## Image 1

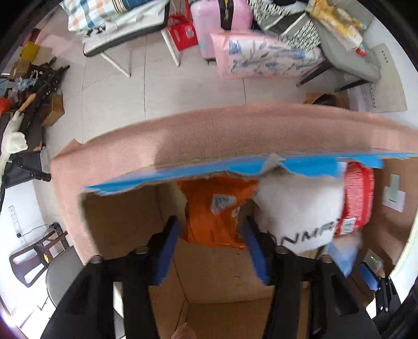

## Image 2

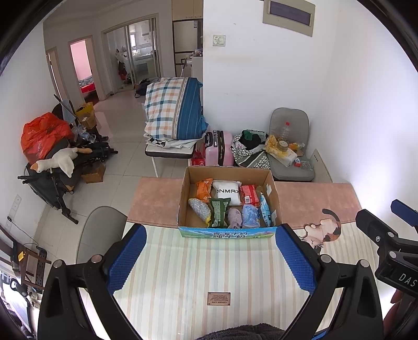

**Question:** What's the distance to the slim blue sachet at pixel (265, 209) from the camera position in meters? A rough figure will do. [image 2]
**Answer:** 0.58

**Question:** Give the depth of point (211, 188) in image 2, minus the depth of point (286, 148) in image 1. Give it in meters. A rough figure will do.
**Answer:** 0.52

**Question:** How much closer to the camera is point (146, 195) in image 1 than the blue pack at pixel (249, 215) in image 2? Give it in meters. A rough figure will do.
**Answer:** 0.41

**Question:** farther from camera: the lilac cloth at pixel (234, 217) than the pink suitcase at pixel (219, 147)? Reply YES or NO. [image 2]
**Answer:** NO.

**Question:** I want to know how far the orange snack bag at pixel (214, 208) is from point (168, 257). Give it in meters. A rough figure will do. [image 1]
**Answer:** 0.05

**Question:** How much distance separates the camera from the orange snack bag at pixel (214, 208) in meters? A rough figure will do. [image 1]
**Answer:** 0.12

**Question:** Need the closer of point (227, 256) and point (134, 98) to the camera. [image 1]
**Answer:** point (227, 256)

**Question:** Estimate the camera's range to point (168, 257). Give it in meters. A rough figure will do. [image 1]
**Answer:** 0.09

